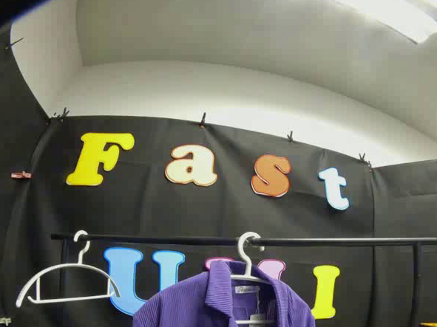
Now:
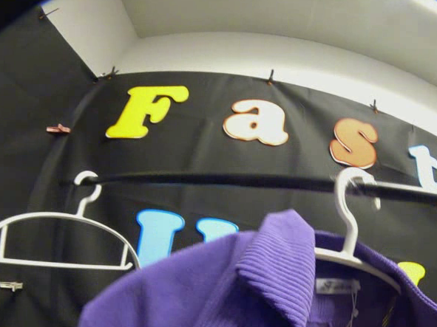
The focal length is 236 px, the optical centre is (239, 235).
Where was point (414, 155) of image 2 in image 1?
[323, 178]
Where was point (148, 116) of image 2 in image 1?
[102, 164]
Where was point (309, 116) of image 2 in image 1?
[234, 156]
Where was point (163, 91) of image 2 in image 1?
[112, 139]
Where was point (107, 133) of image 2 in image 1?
[67, 180]
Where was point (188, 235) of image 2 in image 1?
[147, 265]
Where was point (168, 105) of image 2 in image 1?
[117, 153]
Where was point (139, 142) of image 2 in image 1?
[96, 189]
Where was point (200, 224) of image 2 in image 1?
[156, 256]
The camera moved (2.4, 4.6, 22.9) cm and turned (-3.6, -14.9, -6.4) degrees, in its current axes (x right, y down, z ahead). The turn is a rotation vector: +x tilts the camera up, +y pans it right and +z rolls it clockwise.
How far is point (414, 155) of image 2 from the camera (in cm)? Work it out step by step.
Same point in image 1: (323, 178)
Lens distortion: too large to triangulate
Depth ≈ 72.4 cm
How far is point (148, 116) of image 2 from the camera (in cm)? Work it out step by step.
Same point in image 1: (102, 164)
Lens distortion: too large to triangulate
Depth ≈ 77.1 cm
